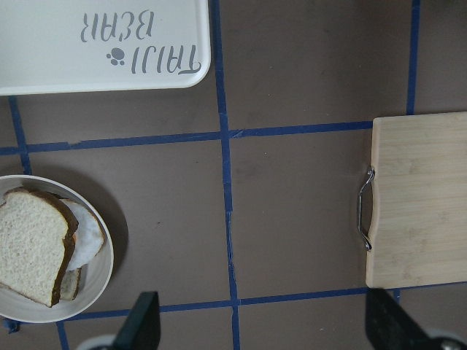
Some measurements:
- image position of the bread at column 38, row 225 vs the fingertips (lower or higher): higher
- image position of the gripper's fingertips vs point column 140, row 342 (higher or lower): higher
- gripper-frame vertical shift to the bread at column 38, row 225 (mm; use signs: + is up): -25
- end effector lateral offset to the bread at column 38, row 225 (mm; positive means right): -237
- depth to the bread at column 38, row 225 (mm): 386
